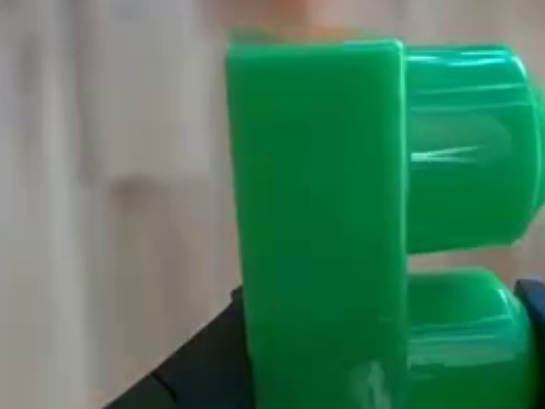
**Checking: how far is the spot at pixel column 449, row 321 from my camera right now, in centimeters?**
Looks like 8.5 centimeters.

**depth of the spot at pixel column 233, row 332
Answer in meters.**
Its depth is about 0.088 meters.

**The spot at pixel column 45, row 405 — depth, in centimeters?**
Around 19.8 centimeters.

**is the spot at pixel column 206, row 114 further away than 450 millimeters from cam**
No.

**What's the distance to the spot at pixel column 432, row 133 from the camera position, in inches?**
About 3.3 inches from the camera.

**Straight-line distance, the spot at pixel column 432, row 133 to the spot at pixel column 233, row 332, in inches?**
That's roughly 1.4 inches.

